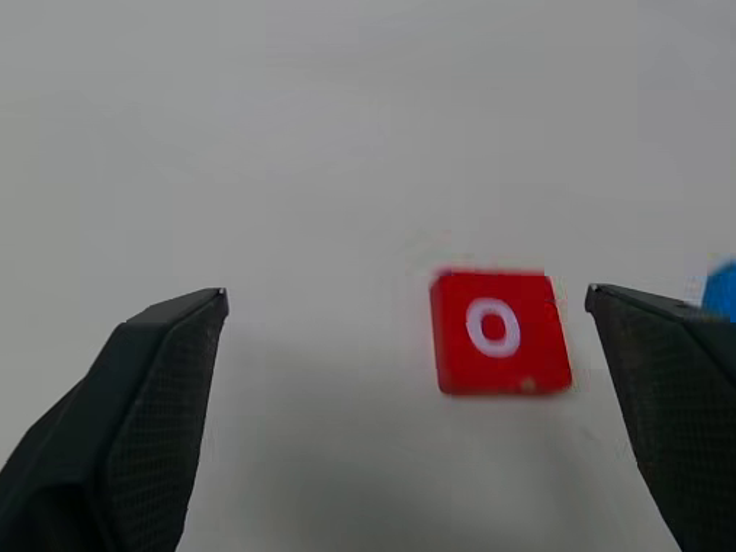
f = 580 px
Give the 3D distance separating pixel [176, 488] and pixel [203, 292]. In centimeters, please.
approx 3.5 cm

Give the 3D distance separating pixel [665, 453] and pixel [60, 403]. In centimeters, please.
approx 8.0 cm

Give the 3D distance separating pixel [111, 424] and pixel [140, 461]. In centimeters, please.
approx 0.6 cm

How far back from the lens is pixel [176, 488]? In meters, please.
Looks like 0.075 m.

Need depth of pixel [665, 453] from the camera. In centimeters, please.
8.1 cm.

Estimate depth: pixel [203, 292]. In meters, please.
It's 0.100 m away.

